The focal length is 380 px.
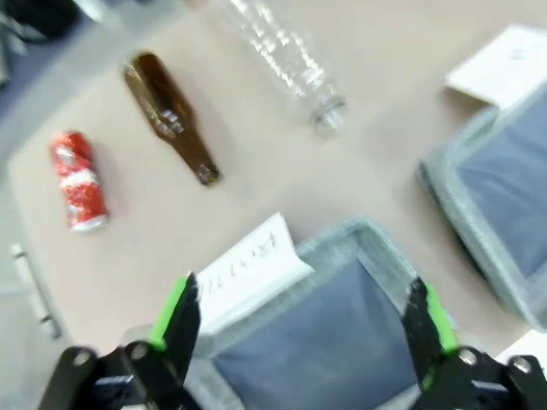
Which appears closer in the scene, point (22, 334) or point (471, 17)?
point (471, 17)

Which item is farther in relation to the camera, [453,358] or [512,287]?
[512,287]

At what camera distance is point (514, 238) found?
1.186ft

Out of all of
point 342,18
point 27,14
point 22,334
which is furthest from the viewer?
point 22,334

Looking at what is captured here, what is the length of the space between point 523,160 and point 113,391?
443mm

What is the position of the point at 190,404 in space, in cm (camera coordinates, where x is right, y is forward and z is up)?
(-2.0, 8.1, -4.8)

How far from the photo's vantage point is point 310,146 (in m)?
0.422

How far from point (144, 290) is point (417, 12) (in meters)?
0.492

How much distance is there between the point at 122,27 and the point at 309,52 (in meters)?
1.537

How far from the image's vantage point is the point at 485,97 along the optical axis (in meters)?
0.307

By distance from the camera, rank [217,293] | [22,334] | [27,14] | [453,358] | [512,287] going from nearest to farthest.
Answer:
[453,358] → [512,287] → [217,293] → [27,14] → [22,334]

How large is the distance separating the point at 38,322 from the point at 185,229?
160.1cm

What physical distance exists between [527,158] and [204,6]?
1.509 ft

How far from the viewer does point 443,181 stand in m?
0.301

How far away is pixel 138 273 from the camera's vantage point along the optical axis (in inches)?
17.82

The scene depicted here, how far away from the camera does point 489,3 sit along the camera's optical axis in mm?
388

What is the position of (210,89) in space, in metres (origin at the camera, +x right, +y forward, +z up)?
(-0.079, 0.453, 0.144)

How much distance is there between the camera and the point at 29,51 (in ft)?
5.613

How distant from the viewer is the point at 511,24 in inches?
14.98

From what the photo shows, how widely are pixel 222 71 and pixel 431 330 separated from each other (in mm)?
418

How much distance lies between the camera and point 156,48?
47.7 centimetres

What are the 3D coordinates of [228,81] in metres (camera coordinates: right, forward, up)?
(-0.056, 0.449, 0.153)

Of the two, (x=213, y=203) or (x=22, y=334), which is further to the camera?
(x=22, y=334)
